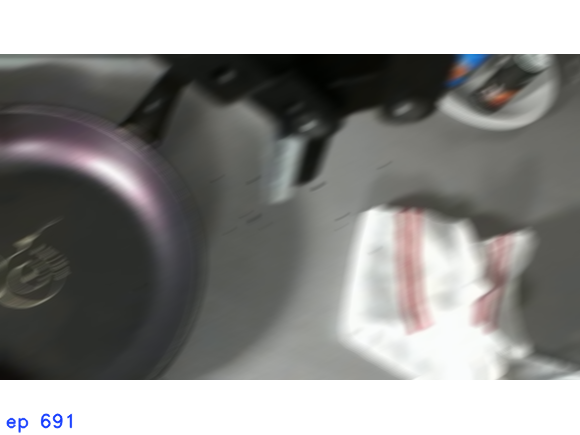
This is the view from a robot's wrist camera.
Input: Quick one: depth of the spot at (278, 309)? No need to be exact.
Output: 554 mm
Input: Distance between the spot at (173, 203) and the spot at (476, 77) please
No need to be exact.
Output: 486 mm
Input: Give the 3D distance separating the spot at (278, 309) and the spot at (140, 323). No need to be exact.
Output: 147 mm
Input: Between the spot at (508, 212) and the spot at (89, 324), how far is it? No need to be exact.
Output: 535 mm
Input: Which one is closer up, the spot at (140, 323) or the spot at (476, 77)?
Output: the spot at (140, 323)
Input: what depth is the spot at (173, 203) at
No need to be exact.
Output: 505 mm
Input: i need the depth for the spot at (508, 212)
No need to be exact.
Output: 714 mm
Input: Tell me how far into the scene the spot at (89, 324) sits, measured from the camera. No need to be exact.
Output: 481 mm
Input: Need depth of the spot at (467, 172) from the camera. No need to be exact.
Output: 717 mm
